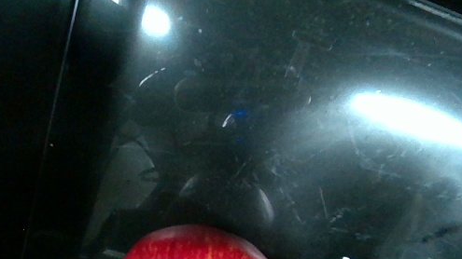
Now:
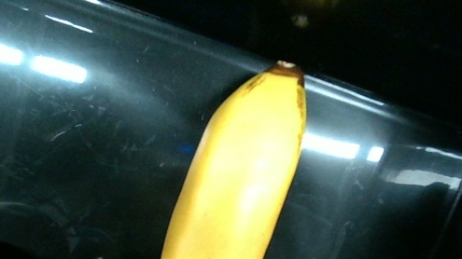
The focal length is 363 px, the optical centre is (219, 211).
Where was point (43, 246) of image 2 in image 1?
[295, 242]
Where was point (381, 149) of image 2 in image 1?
out of view
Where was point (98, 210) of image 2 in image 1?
[356, 212]
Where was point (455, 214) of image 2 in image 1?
out of view
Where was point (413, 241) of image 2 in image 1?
out of view
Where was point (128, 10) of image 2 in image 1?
[437, 9]
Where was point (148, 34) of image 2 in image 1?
[452, 35]
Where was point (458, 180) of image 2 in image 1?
out of view
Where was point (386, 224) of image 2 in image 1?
out of view
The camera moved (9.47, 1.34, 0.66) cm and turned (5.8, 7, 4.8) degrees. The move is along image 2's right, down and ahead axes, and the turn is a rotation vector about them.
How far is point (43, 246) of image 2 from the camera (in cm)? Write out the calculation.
In image 1: (295, 242)
Lens distortion: small
With the camera's turn undone = (295, 242) rotated by (-5.8, -7, -4.8) degrees = (254, 274)
Parallax in x = 254 - 43 = 211 px
Pixels from centre = 254 - 219 = 35 px
Depth = (focal length * move right - pixels from centre * move ahead) / parallax = (363 * 9.47 - 35 * 0.66) / 211 = (3437.61 - 23.1) / 211 = 3414.51 / 211 = 16.2 cm
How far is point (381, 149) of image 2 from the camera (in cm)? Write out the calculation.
In image 1: out of view, so can't triangulate
Depth ~ 16.1 cm
